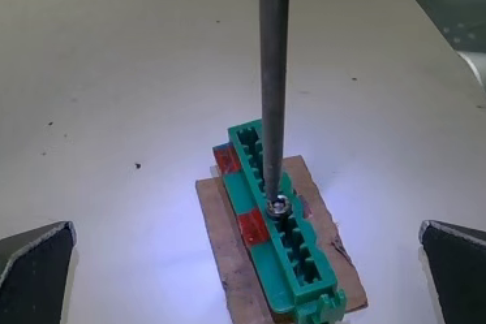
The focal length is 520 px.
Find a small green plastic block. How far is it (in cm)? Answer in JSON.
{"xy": [295, 272], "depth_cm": 10.1}
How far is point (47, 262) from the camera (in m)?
0.090
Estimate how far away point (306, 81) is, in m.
0.147
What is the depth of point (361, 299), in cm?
10.7
